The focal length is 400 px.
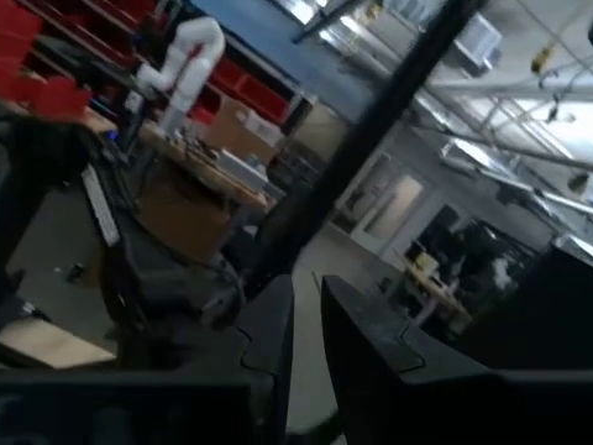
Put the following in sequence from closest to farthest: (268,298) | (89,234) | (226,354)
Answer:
(226,354)
(268,298)
(89,234)

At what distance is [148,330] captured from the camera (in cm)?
37.1

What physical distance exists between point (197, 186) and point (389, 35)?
3.574m

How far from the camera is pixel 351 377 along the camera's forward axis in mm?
81

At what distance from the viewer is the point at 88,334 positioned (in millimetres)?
2016

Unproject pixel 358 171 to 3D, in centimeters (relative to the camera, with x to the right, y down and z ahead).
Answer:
(8.6, -7.1, 56.2)

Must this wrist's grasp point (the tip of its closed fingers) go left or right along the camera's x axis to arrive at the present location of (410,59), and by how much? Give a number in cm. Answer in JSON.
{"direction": "right", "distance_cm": 13.9}

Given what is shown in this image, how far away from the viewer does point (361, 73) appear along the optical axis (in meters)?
4.970

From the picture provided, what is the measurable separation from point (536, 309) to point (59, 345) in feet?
7.868

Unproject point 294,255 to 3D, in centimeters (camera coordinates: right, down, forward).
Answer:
(-0.3, 4.8, 58.6)

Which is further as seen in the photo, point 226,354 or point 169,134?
point 169,134

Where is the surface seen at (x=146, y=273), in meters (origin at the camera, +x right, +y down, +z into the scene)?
(-0.153, 0.052, 0.398)

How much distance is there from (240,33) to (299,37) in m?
0.707

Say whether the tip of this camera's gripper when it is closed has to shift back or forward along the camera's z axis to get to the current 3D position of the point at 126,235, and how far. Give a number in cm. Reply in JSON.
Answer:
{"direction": "forward", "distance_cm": 30.6}

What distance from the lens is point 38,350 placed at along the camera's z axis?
2.297 ft

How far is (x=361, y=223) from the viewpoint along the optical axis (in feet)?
18.304

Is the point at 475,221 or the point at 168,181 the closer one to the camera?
the point at 168,181

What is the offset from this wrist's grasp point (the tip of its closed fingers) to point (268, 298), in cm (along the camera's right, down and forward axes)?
(-1.0, -0.3, -2.2)

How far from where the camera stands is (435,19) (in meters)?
0.493

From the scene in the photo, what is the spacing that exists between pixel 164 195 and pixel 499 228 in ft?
16.285

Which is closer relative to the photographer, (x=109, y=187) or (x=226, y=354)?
(x=226, y=354)

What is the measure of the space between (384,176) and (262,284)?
5054mm

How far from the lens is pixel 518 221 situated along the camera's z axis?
5.696 meters

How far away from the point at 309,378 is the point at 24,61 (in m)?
2.735

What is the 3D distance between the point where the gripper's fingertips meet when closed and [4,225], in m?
0.585

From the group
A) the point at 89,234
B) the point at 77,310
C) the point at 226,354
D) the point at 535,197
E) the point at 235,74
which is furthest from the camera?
the point at 535,197

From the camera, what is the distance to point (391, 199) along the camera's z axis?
5.518m
